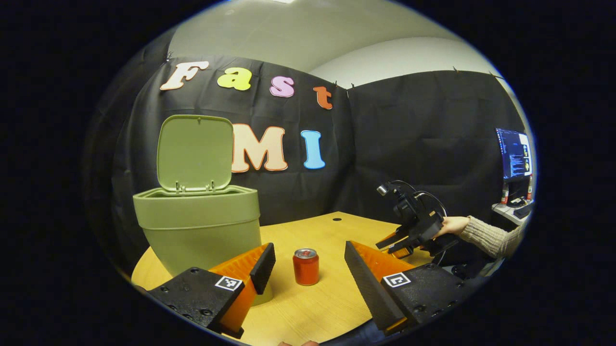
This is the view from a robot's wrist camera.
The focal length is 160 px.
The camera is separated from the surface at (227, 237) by 15.6 cm.
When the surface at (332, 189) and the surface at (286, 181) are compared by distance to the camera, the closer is the surface at (286, 181).
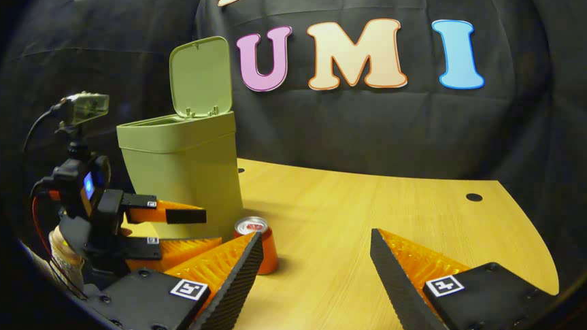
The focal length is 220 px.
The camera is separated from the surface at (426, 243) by 36.1 cm.
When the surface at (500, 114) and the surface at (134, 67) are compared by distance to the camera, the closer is the surface at (500, 114).
